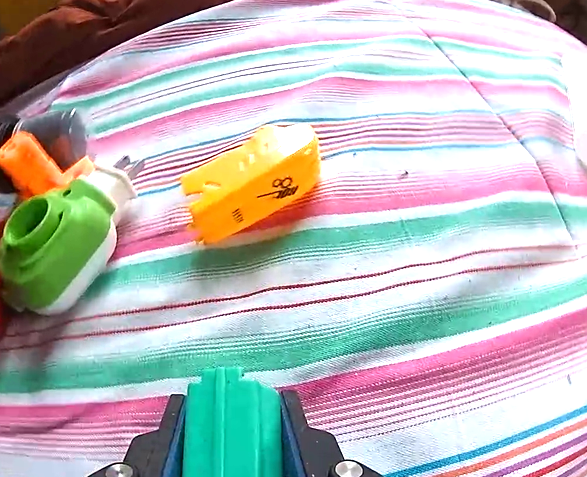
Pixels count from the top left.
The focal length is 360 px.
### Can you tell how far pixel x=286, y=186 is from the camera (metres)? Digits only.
0.157

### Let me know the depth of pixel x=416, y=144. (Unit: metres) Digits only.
0.187

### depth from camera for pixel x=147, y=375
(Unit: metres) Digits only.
0.123

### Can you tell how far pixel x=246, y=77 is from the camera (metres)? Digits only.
0.237

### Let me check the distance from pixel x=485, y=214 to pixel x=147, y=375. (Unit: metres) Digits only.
0.168

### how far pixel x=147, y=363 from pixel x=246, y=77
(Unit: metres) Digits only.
0.201

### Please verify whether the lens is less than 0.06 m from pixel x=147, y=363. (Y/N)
N

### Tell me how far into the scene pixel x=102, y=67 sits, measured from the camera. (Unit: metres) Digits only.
0.266

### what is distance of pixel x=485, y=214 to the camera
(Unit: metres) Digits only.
0.157

